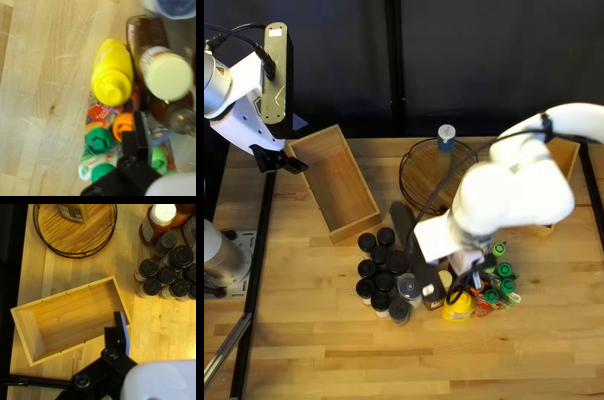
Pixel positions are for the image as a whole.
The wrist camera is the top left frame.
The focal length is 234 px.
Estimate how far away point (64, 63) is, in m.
0.37
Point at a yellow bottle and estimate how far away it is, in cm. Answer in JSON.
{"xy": [111, 74], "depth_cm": 24.5}
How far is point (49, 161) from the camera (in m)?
0.45
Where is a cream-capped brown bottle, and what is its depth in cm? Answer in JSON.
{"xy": [166, 76], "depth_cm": 18.0}
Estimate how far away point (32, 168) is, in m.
0.46
